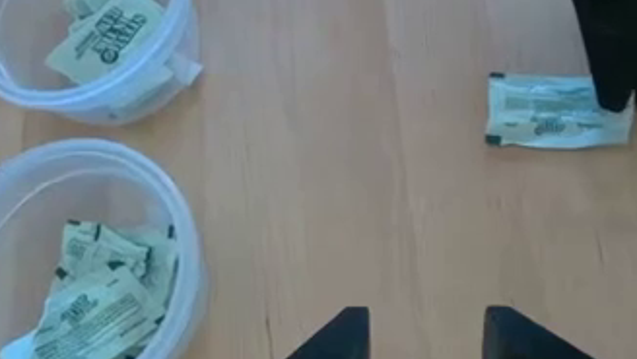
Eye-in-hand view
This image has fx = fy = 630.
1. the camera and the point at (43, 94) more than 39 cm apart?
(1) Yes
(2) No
(2) No
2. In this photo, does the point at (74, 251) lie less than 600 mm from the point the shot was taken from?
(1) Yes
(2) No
(1) Yes
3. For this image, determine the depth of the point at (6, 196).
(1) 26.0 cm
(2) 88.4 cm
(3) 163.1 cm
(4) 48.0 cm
(1) 26.0 cm
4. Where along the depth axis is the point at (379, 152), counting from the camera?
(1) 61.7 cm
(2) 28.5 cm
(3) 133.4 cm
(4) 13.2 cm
(2) 28.5 cm
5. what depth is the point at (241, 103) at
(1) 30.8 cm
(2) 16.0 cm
(1) 30.8 cm
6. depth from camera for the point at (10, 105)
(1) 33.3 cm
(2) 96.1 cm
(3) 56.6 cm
(1) 33.3 cm
